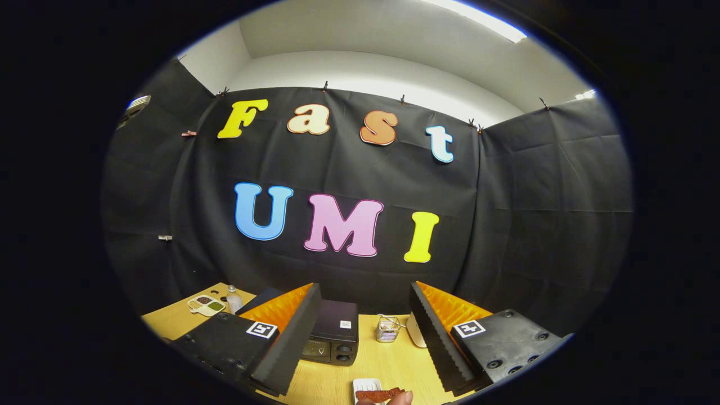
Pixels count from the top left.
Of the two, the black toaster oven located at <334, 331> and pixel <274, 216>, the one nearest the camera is the black toaster oven located at <334, 331>.
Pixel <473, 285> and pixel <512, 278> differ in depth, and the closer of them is pixel <512, 278>.
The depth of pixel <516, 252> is six hundred three millimetres.
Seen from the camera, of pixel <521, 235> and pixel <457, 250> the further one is pixel <457, 250>.
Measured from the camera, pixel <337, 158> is eight hundred forty-one millimetres away.
